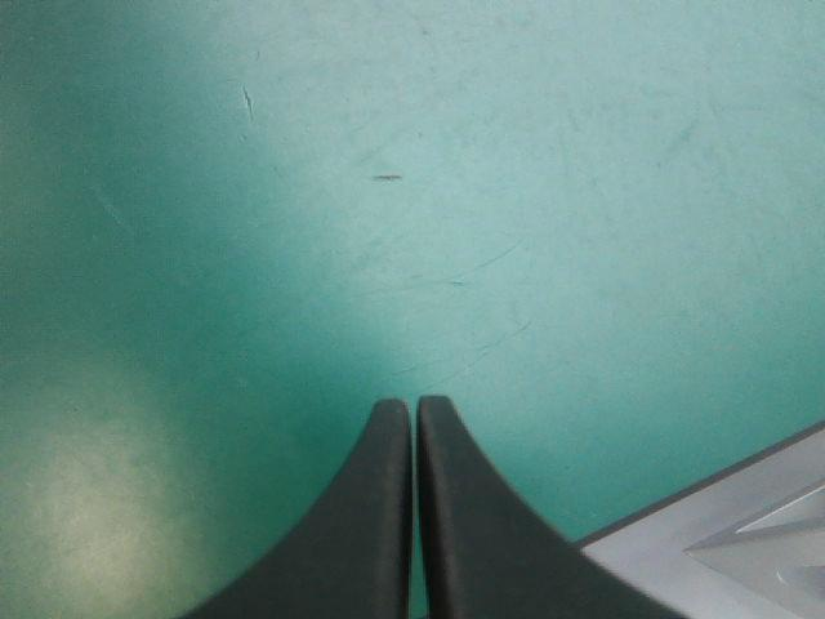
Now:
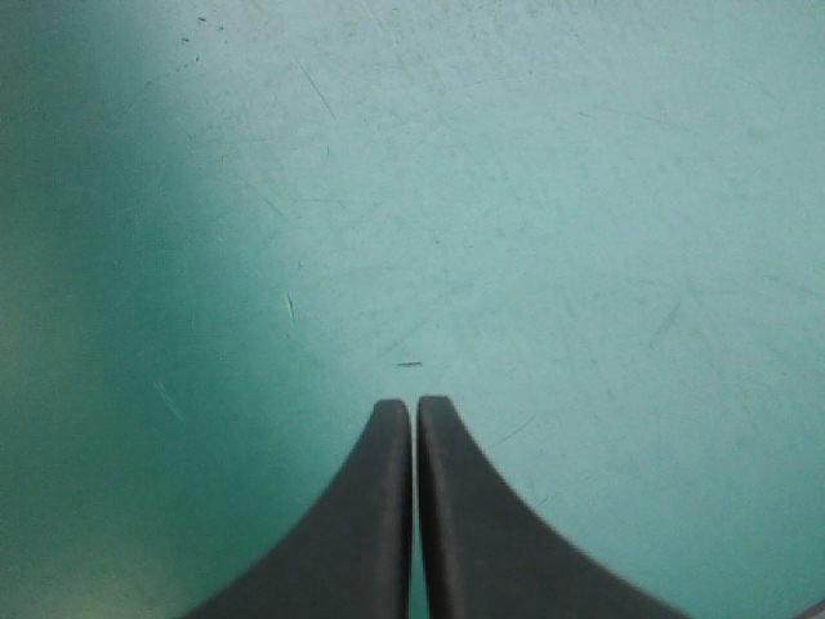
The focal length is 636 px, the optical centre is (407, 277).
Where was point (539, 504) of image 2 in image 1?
[521, 331]
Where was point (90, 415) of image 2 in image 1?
[23, 221]
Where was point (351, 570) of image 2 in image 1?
on the gripper
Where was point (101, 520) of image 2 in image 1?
[46, 333]
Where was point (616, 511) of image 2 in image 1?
[601, 339]
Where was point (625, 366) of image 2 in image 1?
[628, 190]
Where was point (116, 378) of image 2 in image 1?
[50, 180]
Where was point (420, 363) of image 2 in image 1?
[401, 178]
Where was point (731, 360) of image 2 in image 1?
[744, 186]
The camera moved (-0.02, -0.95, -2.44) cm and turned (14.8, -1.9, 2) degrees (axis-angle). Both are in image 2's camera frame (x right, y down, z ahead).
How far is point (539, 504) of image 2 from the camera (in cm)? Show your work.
In image 1: (521, 331)
Lens distortion: small
Corrected for the turn = (521, 331) rotated by (-14.8, 1.9, -2) degrees = (555, 500)
Parallax in x = 555 - 539 = 16 px
Pixels from centre = 555 - 407 = 148 px
Depth = (focal length × move right - pixels from centre × move ahead) / parallax = (636 × (-0.02) - 148 × (-2.44)) / 16 = (-12.72 - (-361.12)) / 16 = 348.4 / 16 = 21.8 cm
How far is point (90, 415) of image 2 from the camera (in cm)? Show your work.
In image 1: (23, 221)
Lens distortion: small
Corrected for the turn = (23, 221) rotated by (-14.8, 1.9, -2) degrees = (48, 399)
Parallax in x = 48 - 90 = -42 px
Pixels from centre = 48 - 407 = -359 px
Depth = (focal length × move right - pixels from centre × move ahead) / parallax = (636 × (-0.02) - (-359) × (-2.44)) / (-42) = (-12.72 - 875.96) / (-42) = -888.68 / (-42) = 21.2 cm
